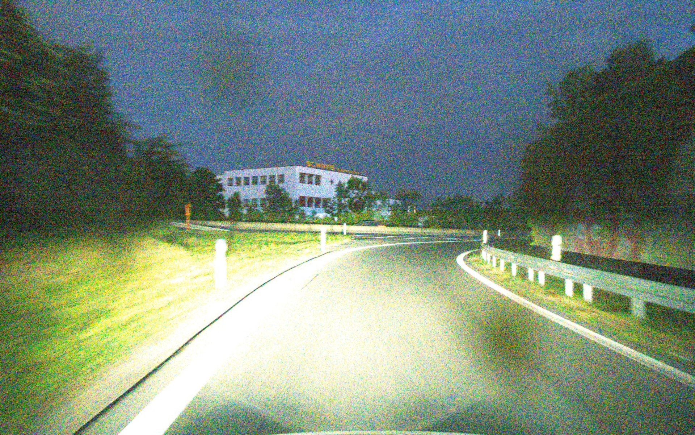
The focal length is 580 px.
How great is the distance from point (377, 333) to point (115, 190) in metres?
9.73

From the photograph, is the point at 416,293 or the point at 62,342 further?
the point at 416,293

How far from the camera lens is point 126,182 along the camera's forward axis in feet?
51.4

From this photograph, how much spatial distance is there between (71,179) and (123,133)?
386 centimetres

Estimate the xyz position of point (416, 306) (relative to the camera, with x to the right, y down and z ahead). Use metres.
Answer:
(1.15, 1.61, 10.64)

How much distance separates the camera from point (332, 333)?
25.6 feet

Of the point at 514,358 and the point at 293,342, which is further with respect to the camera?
the point at 293,342

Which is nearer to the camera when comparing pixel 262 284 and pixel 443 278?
pixel 262 284

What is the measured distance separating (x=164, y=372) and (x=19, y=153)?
7801mm

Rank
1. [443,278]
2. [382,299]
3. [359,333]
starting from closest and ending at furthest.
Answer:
[359,333] → [382,299] → [443,278]

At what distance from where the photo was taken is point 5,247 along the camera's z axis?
1119 centimetres

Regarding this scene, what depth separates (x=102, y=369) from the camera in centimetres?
574

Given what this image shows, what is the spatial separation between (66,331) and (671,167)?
11086 millimetres

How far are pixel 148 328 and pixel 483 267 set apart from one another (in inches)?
612

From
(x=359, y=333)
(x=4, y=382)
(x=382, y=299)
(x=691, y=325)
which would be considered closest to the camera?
(x=4, y=382)

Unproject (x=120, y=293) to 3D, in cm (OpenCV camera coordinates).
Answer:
(-452, 148, 1138)

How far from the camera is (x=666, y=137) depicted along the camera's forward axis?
11.6m

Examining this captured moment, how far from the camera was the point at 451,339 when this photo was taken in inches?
303

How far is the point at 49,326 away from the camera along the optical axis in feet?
27.1

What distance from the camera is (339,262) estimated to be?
20.1m

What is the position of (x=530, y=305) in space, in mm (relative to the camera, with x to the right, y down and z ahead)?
(3462, 1705, 11419)

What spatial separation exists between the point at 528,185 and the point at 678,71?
1092 centimetres

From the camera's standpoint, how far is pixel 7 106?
28.5 ft
